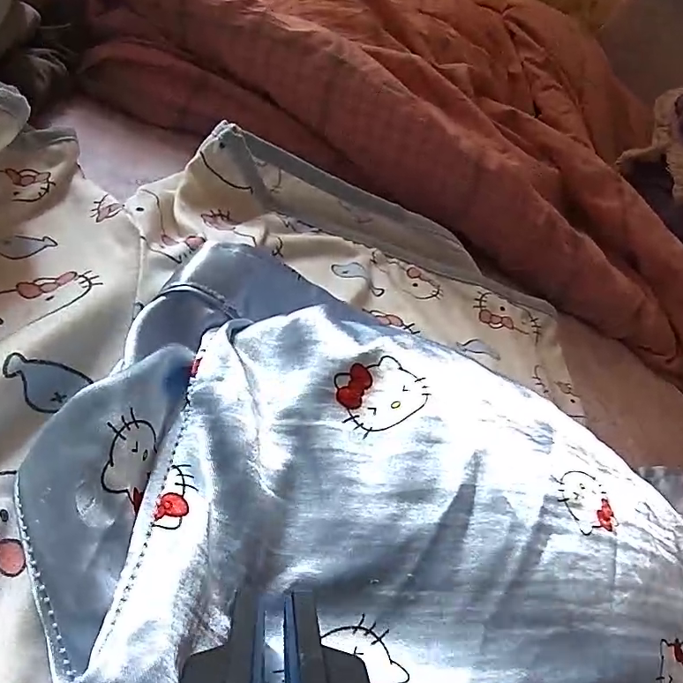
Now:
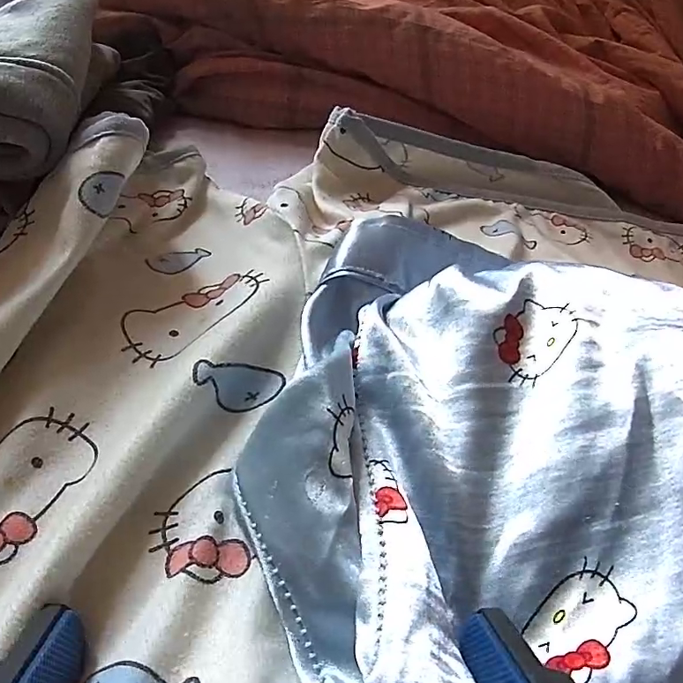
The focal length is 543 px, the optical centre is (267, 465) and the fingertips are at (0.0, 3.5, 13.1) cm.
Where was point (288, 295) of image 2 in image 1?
[117, 302]
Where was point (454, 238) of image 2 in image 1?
[297, 274]
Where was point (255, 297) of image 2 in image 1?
[84, 299]
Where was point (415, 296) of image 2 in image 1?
[267, 325]
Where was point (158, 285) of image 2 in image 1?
out of view
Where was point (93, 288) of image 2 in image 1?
out of view
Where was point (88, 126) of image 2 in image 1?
out of view
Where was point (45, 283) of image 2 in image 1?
out of view
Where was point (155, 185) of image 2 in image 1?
[25, 163]
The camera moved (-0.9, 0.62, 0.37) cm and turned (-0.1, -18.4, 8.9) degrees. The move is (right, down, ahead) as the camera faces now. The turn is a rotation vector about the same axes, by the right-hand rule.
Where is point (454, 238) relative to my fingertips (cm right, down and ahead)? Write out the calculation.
Match in image 1: (297, 274)
Lens distortion: too large to triangulate
Depth ≈ 17.8 cm
Right of the camera ≈ 6.8 cm
Down from the camera ≈ -8.3 cm
From the fingertips = (right, down, depth) − fingertips = (6.8, -8.3, 17.8) − (0.0, 3.5, 13.1) = (6.8, -11.8, 4.7) cm
Would the fingertips close on that exact spot? no
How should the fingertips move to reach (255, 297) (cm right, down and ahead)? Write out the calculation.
Match in image 1: (84, 299)
Lens distortion: too large to triangulate
Depth ≈ 17.3 cm
Right of the camera = (x − centre x) × depth / focal length = (255 − 267) × 17.3 / 543 = -0.4 cm
Down from the camera = (y − centre y) × depth / focal length = (297 − 465) × 17.3 / 543 = -5.4 cm
From the fingertips = (right, down, depth) − fingertips = (-0.4, -5.4, 17.3) − (0.0, 3.5, 13.1) = (-0.4, -8.9, 4.2) cm
Would the fingertips close on that exact spot? no
